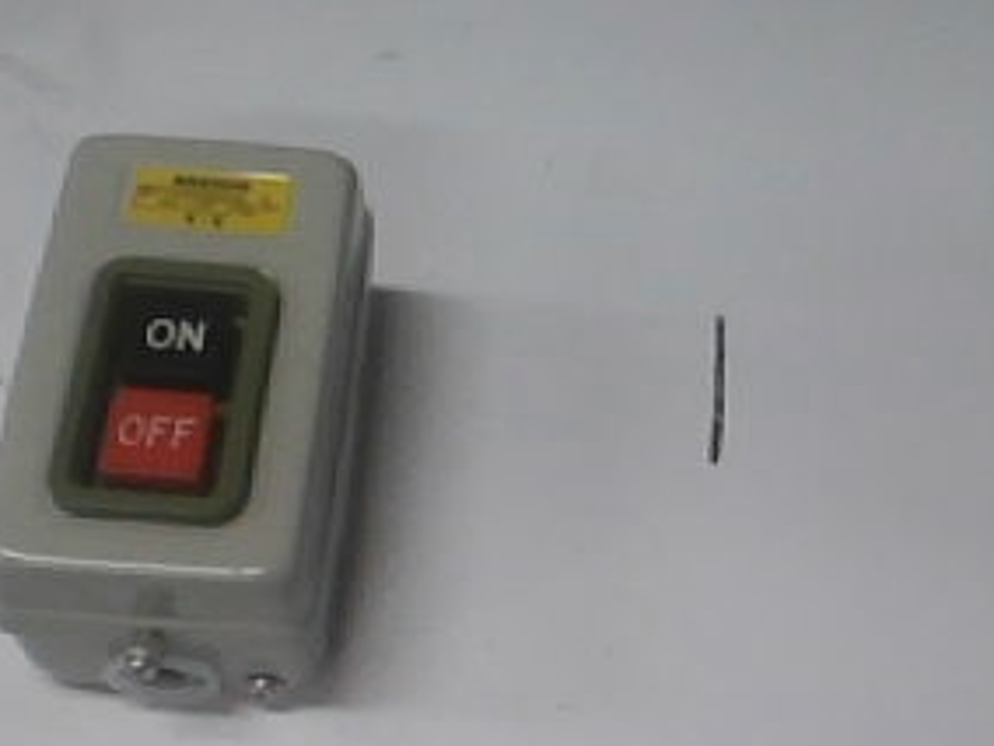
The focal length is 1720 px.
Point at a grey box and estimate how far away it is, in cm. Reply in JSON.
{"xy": [176, 425], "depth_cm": 29.8}
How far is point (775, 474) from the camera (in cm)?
36.2
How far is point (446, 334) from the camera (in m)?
0.38
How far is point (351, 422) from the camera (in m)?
0.34
